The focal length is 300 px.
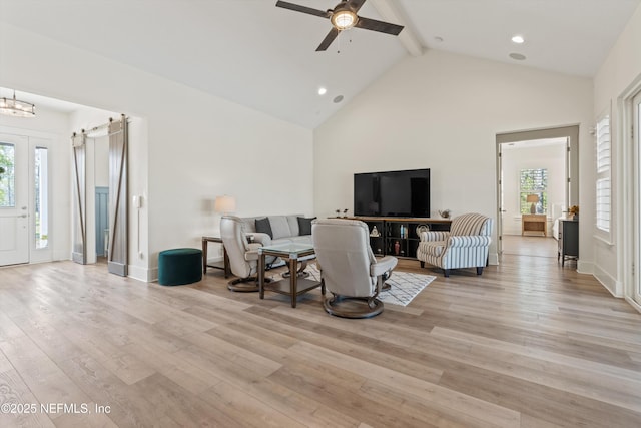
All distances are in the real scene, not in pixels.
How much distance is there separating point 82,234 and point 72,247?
2.28 ft

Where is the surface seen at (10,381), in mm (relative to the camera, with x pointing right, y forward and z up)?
(-2081, 2039, -1123)

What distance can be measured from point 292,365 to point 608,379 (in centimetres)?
211

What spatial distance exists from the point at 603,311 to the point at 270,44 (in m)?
5.57

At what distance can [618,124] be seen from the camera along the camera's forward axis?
12.0 ft

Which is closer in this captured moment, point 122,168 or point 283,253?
point 283,253

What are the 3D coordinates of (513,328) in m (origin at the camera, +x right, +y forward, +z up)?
(1.80, 2.83, -1.06)

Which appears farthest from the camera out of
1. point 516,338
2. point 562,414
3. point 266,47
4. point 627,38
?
point 266,47

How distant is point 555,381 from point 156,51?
18.0ft

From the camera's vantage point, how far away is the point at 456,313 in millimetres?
3232

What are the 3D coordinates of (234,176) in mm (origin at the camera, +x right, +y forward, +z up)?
(-1688, 5988, 731)

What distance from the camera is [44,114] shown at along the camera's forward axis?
20.5ft

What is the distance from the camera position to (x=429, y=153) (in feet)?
21.3

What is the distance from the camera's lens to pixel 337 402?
1.81m

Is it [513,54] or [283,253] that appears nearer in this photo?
[283,253]

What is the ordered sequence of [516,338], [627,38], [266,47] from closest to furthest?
1. [516,338]
2. [627,38]
3. [266,47]

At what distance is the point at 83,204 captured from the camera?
622 centimetres

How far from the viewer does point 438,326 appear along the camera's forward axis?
2.90 meters

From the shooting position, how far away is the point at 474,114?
19.6 feet

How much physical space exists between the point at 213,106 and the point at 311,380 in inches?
197

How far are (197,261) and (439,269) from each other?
13.4ft

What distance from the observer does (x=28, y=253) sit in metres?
6.03

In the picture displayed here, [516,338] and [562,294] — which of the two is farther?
[562,294]
